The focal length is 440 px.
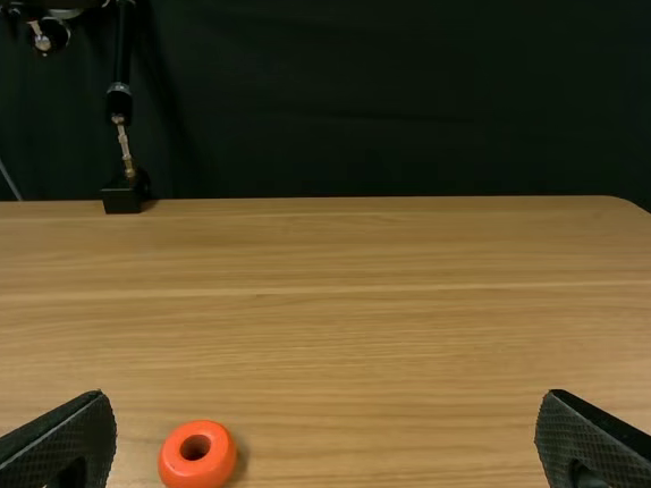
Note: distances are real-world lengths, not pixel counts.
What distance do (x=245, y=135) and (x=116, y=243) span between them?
0.886ft

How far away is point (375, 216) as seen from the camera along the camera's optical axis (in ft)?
1.889

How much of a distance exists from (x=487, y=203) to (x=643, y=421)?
369 mm

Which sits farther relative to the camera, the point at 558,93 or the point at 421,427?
the point at 558,93

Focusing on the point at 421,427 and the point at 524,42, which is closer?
the point at 421,427

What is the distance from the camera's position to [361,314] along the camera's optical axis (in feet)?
1.279

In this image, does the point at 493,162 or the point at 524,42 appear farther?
the point at 493,162

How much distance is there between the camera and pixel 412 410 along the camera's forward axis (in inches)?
11.66

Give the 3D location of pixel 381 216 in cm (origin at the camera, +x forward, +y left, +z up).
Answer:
(57.6, -7.3, 3.6)

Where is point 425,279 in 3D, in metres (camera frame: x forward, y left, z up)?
(0.441, -0.100, -0.036)

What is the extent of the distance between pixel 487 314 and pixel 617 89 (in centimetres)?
47.4

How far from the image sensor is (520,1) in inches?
23.51

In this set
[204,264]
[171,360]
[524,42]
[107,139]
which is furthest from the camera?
[107,139]

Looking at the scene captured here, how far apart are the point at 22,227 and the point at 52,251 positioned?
0.093 meters

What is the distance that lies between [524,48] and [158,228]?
0.554m

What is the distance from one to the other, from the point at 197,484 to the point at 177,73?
22.80 inches

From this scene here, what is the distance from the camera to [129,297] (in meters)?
0.409

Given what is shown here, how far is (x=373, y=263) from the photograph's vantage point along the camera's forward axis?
46.8cm

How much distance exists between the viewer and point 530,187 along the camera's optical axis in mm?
706

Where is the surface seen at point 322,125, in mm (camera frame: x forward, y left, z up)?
(671, 4, 179)

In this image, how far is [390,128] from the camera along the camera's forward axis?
0.672 m

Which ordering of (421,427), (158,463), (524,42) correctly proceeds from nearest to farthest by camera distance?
(158,463) < (421,427) < (524,42)

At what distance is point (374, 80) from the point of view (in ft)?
2.110
